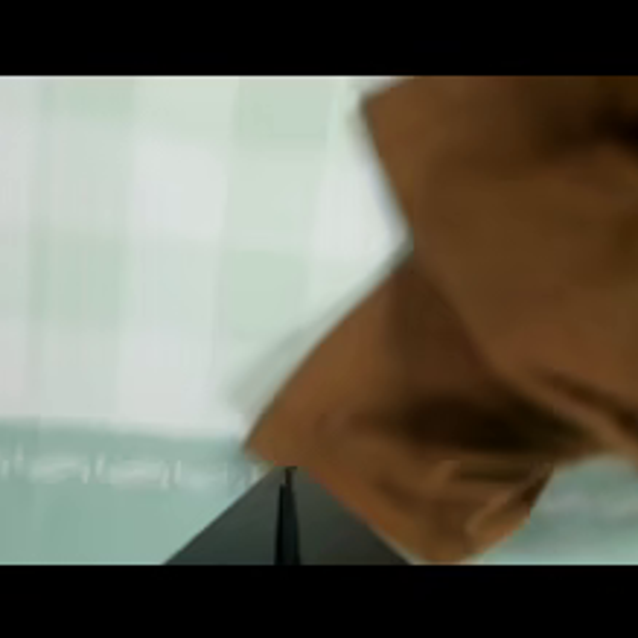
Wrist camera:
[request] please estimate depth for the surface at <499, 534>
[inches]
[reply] 13.1 in, roughly.
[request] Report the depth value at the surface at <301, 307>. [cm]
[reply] It's roughly 31.3 cm from the lens.
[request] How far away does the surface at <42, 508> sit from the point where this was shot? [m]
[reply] It's about 0.303 m away.
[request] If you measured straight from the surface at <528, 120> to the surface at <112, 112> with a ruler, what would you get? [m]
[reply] Approximately 0.181 m.
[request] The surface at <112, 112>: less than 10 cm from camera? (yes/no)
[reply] No.
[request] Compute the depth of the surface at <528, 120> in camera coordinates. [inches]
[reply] The depth is 12.0 in.
